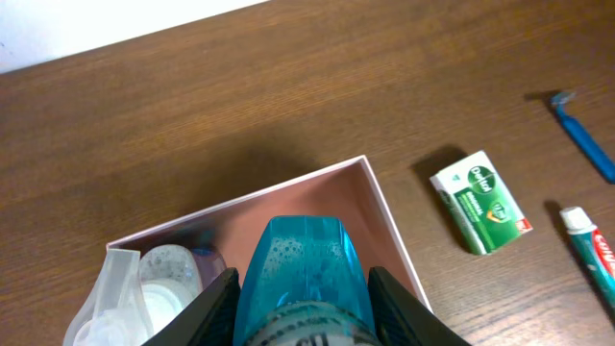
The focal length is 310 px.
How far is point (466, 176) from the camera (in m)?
0.297
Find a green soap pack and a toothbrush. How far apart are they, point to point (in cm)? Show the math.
Green soap pack: pixel (473, 190), depth: about 29.4 cm
Toothbrush: pixel (571, 124), depth: about 33.8 cm
Difference in the image plane: about 15.0 cm
Depth difference = 33.8 - 29.4 = 4.4 cm
Distance = sqrt(difference in the image plane^2 + depth difference^2) = sqrt(15.0^2 + 4.4^2) = 15.6 cm
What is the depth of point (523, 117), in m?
0.345
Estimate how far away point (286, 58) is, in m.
0.354
